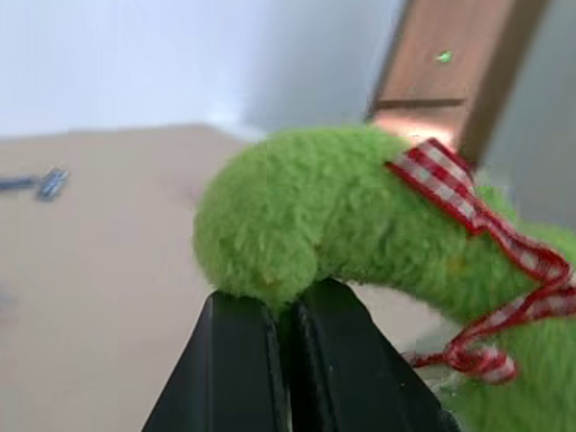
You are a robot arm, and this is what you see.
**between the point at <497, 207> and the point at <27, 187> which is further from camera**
That's the point at <27, 187>.

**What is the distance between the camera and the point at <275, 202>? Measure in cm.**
It's 8.9 cm away.

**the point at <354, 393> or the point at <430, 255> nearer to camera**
The point at <354, 393> is closest.

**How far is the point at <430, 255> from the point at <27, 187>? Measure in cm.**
Straight line: 52.4 cm.

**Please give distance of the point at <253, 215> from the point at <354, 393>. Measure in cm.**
Roughly 3.2 cm in a straight line.

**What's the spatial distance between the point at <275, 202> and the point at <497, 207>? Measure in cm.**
That's roughly 3.6 cm.

